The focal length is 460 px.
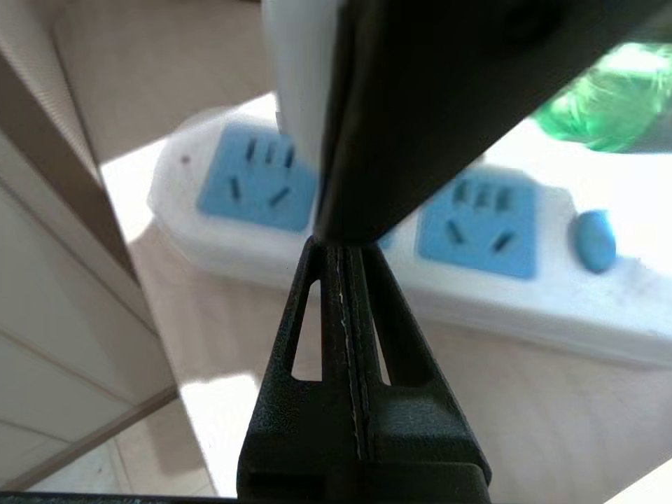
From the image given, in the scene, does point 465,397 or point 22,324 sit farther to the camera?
point 22,324

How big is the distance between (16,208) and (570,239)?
409 mm

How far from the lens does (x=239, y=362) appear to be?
0.165 m

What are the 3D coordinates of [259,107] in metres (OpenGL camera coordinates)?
(-0.037, 0.070, -0.220)

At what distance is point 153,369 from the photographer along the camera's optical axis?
699 millimetres

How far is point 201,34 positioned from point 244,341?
18.4 centimetres

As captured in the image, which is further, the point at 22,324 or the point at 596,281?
the point at 22,324

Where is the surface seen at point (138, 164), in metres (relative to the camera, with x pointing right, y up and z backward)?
(-0.093, 0.041, -0.209)

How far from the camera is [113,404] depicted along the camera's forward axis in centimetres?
69.7

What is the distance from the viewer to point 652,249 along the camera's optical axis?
6.45 inches

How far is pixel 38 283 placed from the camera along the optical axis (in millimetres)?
438

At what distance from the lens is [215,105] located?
227 mm

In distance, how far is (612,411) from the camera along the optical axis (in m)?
0.148

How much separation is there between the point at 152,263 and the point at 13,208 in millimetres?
272

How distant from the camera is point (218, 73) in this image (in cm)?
23.9

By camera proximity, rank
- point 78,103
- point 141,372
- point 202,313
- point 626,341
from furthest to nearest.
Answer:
1. point 141,372
2. point 78,103
3. point 202,313
4. point 626,341

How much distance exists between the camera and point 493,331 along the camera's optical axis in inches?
6.38

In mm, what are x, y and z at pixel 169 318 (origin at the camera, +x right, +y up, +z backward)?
(-65, -26, -174)

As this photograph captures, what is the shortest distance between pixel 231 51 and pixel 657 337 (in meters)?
0.230

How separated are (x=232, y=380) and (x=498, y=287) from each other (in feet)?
0.319

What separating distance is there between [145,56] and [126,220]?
0.358 feet

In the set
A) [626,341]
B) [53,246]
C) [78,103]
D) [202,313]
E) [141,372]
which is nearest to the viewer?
[626,341]
